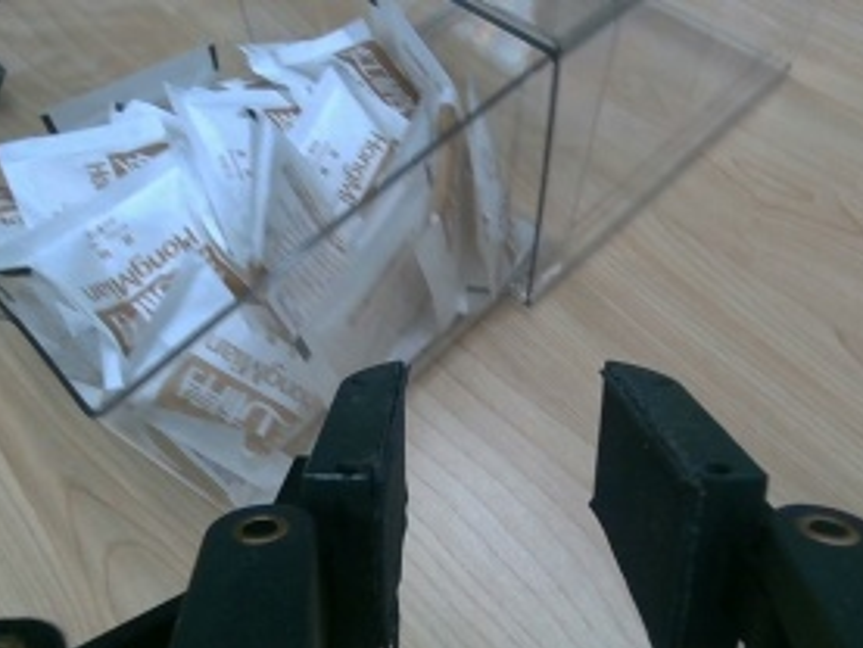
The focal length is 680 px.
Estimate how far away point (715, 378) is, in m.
0.242
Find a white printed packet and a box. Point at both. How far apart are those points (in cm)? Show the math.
White printed packet: pixel (60, 166), depth ≈ 21.0 cm
Box: pixel (602, 85), depth ≈ 19.3 cm
Gap in the image plane ≈ 16.6 cm
Depth gap = 21.0 - 19.3 = 1.7 cm
Straight-line distance = √(gap in the image plane² + depth gap²) = √(16.6² + 1.7²) = 16.7 cm
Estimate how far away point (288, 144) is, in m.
0.199
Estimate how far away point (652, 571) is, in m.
0.083
